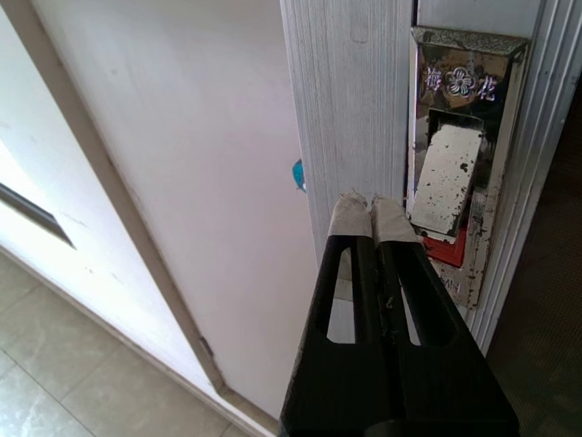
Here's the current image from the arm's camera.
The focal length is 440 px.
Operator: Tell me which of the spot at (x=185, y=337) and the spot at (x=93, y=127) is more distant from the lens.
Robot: The spot at (x=185, y=337).
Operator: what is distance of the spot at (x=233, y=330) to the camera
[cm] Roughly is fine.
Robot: 103 cm.
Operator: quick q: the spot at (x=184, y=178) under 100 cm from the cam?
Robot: Yes.
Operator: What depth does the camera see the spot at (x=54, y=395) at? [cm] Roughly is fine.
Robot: 174 cm.
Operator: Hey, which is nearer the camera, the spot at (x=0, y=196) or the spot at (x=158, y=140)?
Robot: The spot at (x=158, y=140).
